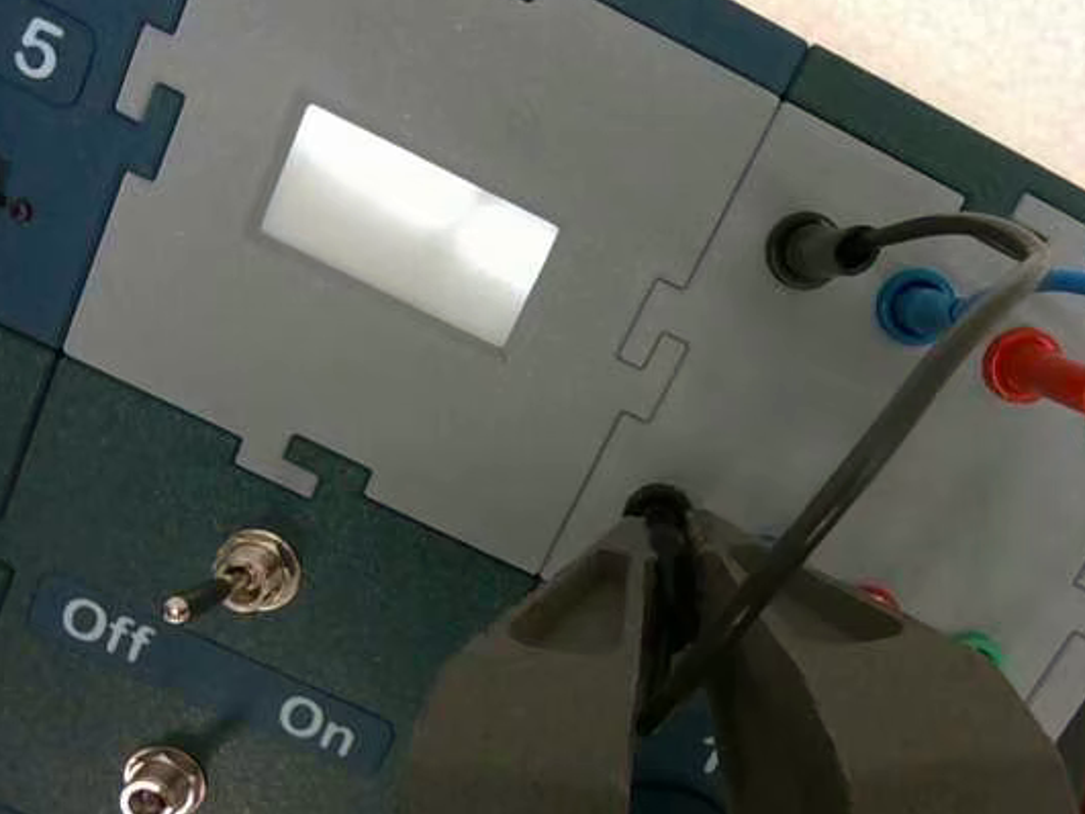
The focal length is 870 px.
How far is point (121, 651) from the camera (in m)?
0.176
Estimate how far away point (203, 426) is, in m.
0.166
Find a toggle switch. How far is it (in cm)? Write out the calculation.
Pixel: (254, 571)
Edges: (225, 541), (234, 609)
Size in pixels = sqrt((234 - 225)**2 + (609 - 541)**2) = 69 px
Real size ~ 1.3 cm
Depth = focal length * real size / size in pixels = 870 * 1.3 / 69 = 16.4 cm
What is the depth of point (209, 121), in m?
0.154
